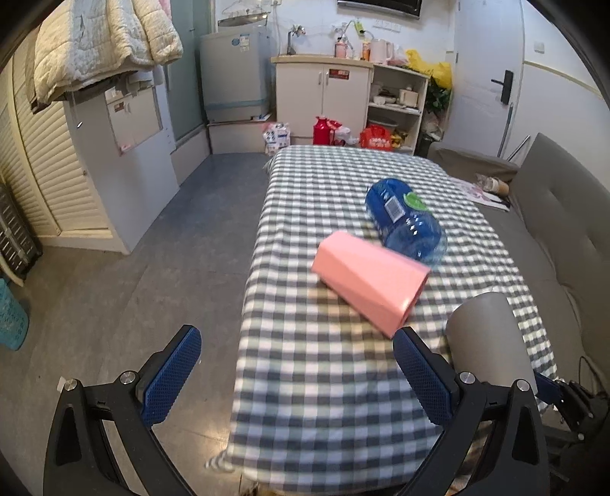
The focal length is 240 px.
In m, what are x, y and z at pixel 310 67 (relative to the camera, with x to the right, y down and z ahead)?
(0.106, -1.423, 1.295)

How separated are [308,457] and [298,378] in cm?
6.8

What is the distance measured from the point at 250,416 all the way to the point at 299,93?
6.287ft

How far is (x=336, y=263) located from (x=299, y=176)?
0.248m

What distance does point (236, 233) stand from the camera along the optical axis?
1072 millimetres

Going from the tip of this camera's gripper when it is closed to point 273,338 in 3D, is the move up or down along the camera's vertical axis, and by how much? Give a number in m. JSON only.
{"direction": "down", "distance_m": 0.033}

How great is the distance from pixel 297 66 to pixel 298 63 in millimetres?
30

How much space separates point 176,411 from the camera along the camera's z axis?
1.758 feet

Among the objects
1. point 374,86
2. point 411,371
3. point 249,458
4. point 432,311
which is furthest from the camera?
point 374,86

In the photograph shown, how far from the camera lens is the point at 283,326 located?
0.675ft

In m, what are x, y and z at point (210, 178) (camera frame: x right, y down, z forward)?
(-0.591, -0.566, 1.473)

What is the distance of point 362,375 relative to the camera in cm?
17.3

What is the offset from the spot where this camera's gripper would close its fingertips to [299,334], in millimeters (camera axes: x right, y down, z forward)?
(2, 30, 70)

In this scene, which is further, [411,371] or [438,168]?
[438,168]

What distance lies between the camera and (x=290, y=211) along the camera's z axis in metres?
0.321

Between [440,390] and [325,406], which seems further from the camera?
[325,406]

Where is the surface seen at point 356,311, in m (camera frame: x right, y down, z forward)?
(0.057, 0.048, 0.215)

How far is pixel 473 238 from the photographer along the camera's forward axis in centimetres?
29.0

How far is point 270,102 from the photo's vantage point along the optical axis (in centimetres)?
162.0

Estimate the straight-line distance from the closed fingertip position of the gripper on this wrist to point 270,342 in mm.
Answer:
76

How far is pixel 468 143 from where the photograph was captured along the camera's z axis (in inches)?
50.47

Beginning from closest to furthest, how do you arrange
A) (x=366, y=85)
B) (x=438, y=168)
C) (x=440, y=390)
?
(x=440, y=390)
(x=438, y=168)
(x=366, y=85)

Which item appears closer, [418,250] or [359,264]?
[359,264]

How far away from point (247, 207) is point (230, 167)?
60.0 centimetres

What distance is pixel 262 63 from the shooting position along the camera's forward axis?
1.271 m

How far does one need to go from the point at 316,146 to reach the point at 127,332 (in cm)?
89.8

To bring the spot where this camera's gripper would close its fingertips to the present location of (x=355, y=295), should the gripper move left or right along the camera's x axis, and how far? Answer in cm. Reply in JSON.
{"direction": "right", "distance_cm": 4.9}
